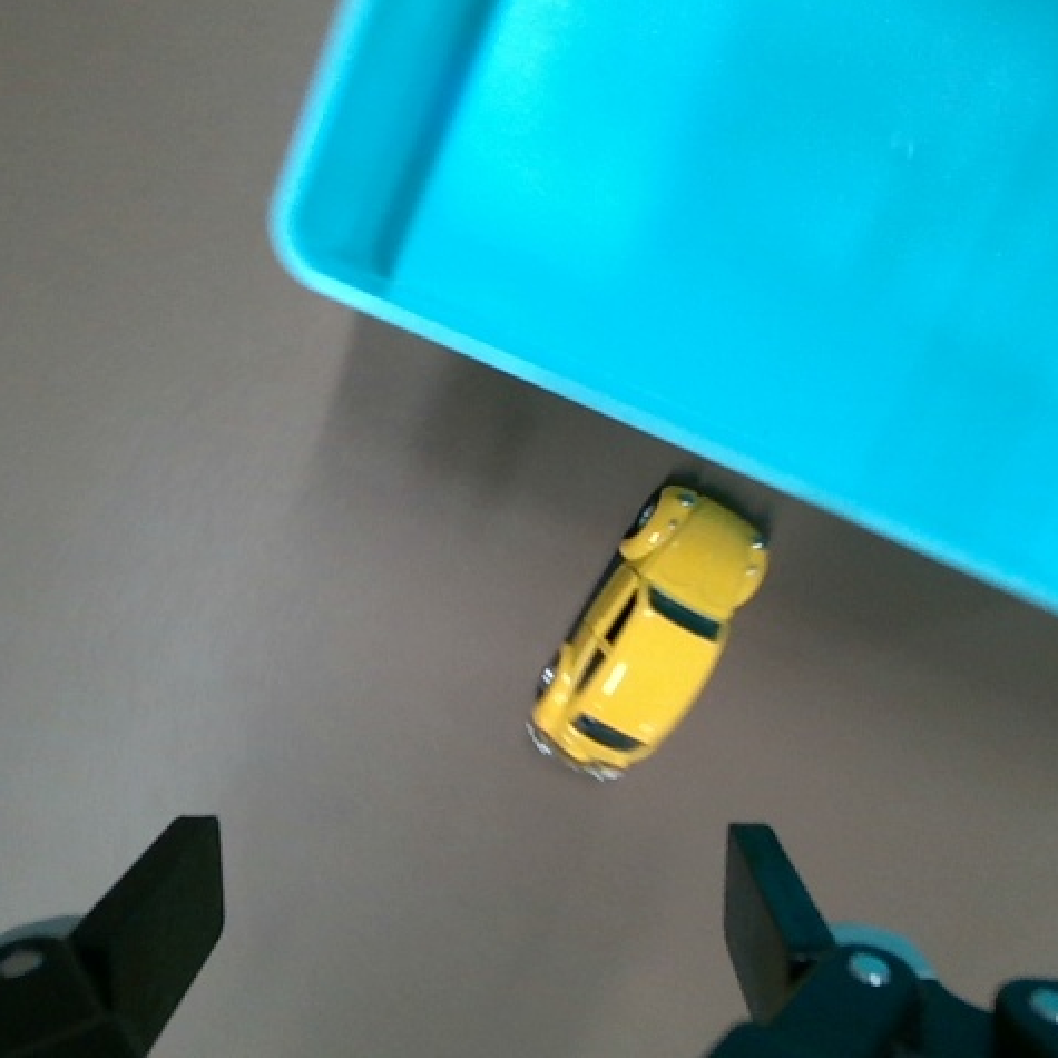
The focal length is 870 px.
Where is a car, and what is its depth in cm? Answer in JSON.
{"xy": [651, 638], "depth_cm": 29.4}
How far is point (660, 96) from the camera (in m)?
0.288
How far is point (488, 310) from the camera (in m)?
0.297
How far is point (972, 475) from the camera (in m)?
0.327
